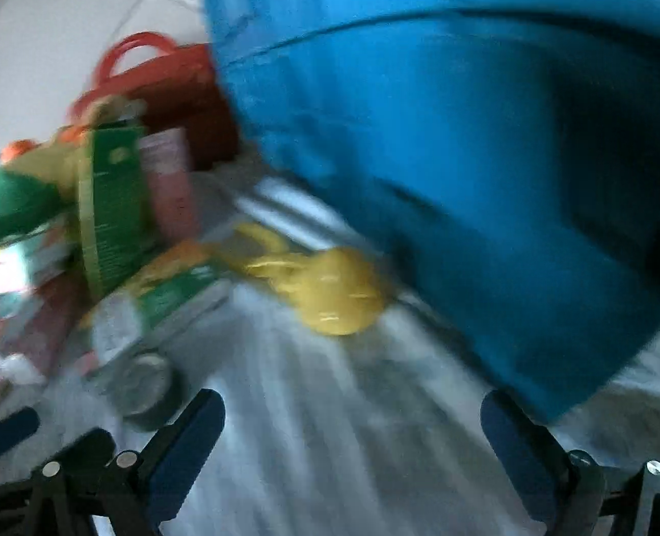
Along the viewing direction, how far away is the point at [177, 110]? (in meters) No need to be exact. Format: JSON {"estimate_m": 0.42}
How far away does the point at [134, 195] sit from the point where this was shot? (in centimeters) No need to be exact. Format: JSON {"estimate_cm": 25}
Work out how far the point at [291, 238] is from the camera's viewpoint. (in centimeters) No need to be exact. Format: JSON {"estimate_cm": 28}
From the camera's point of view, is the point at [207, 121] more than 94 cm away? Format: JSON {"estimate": false}
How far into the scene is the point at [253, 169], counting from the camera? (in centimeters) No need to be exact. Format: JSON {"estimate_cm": 43}
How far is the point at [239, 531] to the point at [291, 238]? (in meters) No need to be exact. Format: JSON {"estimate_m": 0.23}
